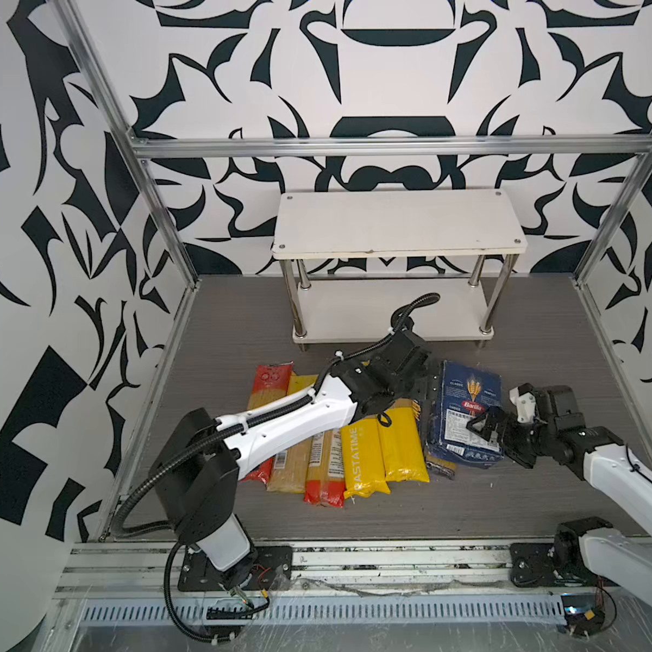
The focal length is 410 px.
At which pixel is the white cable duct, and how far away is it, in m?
(432, 608), 0.715 m
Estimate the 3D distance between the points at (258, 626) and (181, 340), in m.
0.70
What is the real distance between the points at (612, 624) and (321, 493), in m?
0.54
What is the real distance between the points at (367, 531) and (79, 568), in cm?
53.7
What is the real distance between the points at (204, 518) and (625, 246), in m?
1.14
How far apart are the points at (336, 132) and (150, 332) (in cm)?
65.5
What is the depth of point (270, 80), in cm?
85.7
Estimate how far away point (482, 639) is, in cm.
68.5
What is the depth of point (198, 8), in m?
0.75
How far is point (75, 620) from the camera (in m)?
0.70
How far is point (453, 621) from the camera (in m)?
0.70
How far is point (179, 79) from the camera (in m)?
0.85
